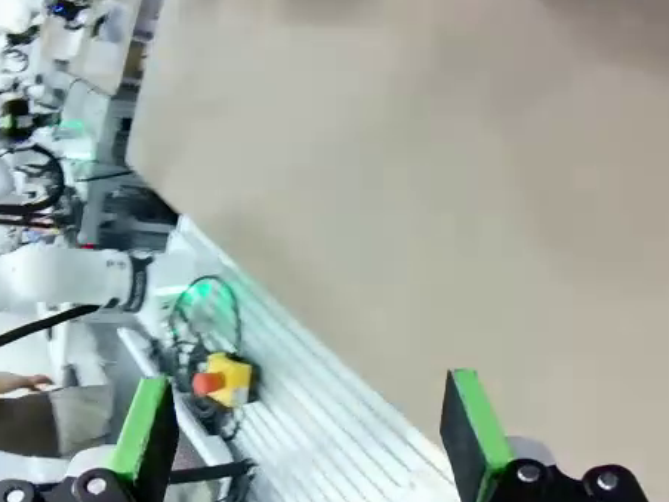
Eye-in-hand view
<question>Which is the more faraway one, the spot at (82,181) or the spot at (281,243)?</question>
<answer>The spot at (82,181)</answer>
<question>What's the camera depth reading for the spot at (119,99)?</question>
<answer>188.2 centimeters</answer>
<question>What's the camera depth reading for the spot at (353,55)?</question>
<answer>56.1 centimeters</answer>
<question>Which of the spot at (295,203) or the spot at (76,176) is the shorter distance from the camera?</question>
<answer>The spot at (295,203)</answer>
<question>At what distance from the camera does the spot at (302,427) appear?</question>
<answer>80.4 centimeters</answer>
